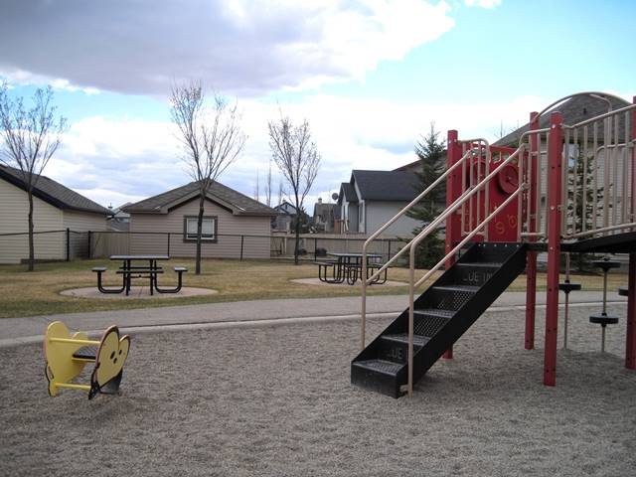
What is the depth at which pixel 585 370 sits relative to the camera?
6.62 meters

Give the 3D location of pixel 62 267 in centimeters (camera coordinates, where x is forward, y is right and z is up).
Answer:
(2228, -961, -110)

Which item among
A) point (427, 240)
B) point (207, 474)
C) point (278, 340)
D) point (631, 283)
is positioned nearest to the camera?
point (207, 474)

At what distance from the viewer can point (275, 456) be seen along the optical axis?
152 inches

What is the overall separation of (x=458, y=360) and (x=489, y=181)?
6.96 feet

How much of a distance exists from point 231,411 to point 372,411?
1151 millimetres

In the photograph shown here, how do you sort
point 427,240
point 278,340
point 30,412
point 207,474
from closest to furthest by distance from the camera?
point 207,474 → point 30,412 → point 278,340 → point 427,240

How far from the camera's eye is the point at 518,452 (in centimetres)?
394

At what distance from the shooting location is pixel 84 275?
18219 millimetres

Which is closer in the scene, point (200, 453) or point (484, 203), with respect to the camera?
point (200, 453)

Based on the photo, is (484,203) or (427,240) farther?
(427,240)

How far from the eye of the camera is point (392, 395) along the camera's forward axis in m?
5.25

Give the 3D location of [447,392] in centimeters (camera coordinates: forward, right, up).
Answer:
(554, 121, -143)

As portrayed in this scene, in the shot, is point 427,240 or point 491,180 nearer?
point 491,180

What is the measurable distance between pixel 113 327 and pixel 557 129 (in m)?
4.51

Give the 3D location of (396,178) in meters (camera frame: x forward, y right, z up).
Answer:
(41.19, 5.41, 4.17)

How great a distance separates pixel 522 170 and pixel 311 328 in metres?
4.02

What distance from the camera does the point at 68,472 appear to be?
3.54 metres

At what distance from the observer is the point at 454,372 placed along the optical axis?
6.39 m

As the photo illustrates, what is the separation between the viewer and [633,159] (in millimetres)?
5895

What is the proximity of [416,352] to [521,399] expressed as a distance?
3.34 feet

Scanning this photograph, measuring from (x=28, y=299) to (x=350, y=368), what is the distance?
7933 mm

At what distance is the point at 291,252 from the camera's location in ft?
112
